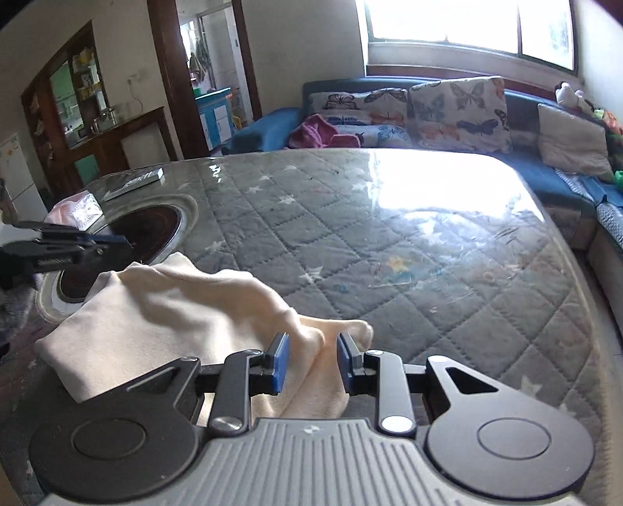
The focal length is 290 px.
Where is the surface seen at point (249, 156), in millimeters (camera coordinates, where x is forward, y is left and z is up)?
(561, 128, 239)

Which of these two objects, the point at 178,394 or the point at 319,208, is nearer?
the point at 178,394

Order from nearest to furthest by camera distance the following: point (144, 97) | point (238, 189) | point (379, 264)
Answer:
point (379, 264)
point (238, 189)
point (144, 97)

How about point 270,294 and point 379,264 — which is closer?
point 270,294

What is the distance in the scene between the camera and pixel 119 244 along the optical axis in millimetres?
251

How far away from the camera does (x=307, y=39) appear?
1457 mm

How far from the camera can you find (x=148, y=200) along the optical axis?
484 millimetres

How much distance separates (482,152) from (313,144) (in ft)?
3.12

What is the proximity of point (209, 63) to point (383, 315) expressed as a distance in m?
4.24

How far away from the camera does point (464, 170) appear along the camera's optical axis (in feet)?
1.31

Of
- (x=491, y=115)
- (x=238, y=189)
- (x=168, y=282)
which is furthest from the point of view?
(x=491, y=115)

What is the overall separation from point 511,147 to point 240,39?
6.307ft

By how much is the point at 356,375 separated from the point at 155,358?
5.31 inches

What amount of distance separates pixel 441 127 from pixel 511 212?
140.5 centimetres

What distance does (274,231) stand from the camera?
0.33 metres

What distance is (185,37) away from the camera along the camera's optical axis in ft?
7.85

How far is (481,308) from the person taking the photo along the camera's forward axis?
0.667ft

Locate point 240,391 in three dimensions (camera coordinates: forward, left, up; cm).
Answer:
(7.1, 1.9, -3.2)

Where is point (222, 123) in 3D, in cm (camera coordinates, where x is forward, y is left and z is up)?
(300.7, 105.6, 175.9)

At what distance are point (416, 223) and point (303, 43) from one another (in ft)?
6.16

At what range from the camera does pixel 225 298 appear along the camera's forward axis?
0.697 ft

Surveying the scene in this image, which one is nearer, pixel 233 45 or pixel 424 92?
pixel 424 92

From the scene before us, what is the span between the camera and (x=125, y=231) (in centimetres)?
40.2
